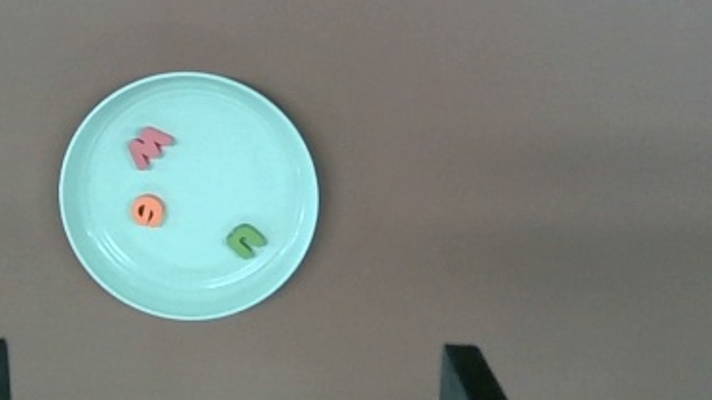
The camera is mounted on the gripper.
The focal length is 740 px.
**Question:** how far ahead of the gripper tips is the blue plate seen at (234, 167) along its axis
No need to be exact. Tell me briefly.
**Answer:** 16 inches more.

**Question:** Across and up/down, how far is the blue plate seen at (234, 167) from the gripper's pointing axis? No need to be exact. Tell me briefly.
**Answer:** Shift 1 inch to the left and 2 inches down.

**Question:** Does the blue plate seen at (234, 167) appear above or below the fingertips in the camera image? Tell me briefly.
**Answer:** The blue plate seen at (234, 167) appears above the fingertips in the camera image.

